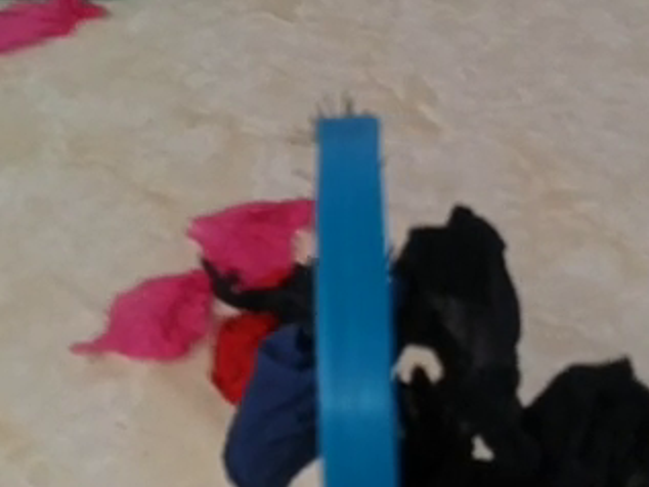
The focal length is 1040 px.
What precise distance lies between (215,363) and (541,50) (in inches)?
10.52

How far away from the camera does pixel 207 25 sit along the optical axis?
564 mm

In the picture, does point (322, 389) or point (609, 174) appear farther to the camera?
point (609, 174)

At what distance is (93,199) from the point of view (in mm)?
468

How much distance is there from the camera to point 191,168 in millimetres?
483

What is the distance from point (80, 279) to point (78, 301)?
1.3 centimetres

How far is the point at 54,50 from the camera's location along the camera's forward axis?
0.55 metres

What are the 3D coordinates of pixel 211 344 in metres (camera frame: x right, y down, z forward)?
(-0.044, 0.039, 0.405)

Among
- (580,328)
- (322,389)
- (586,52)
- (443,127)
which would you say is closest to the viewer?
(322,389)

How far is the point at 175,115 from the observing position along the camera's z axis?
1.672 ft

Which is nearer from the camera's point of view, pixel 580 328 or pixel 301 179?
pixel 580 328

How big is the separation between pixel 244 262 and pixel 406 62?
16.6 cm

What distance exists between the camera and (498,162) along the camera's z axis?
48.4cm

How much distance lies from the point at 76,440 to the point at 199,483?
0.164 feet

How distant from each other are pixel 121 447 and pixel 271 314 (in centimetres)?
7.6

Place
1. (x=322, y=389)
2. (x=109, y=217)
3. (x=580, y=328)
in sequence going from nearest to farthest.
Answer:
(x=322, y=389), (x=580, y=328), (x=109, y=217)

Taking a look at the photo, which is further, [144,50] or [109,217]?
[144,50]

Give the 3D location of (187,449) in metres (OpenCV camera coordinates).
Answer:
(-0.050, 0.075, 0.375)

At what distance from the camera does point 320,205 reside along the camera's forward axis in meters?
0.12

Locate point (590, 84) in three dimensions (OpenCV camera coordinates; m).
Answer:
(0.138, -0.082, 0.527)

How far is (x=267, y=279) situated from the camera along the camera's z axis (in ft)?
1.40

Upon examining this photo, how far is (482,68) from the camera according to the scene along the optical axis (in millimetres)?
537

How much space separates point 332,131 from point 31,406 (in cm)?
29.2
